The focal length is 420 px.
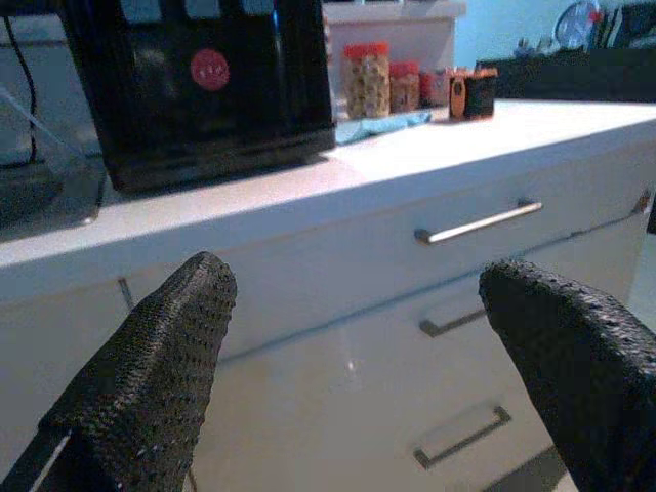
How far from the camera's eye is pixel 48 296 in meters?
0.340

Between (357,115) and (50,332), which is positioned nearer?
(50,332)

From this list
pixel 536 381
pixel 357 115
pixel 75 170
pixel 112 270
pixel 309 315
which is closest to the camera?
pixel 536 381

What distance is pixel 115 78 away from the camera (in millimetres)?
449

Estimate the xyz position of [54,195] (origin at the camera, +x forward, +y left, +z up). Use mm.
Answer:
(522, 351, 64)

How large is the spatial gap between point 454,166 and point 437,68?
2.244ft

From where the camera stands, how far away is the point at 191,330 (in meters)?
0.078

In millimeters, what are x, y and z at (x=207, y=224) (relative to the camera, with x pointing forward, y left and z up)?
(380, 114, 19)

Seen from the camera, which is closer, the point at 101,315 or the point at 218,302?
the point at 218,302

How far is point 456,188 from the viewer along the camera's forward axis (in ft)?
1.608

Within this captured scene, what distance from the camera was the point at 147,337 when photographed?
0.221ft

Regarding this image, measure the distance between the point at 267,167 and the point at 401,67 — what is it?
1.713ft

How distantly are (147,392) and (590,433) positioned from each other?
0.227 ft

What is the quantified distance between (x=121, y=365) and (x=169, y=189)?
46.1cm

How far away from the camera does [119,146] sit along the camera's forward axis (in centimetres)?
46.0

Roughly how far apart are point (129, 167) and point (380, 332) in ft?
1.167

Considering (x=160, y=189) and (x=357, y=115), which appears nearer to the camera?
(x=160, y=189)

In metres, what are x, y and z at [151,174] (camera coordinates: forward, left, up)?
(0.469, 0.205, 0.081)

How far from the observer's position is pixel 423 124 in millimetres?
755

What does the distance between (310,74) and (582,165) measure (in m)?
0.405

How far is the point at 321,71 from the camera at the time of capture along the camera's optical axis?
52.9 centimetres

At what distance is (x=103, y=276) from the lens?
351 millimetres

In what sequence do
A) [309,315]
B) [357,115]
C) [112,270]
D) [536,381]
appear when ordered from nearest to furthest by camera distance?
[536,381] < [112,270] < [309,315] < [357,115]
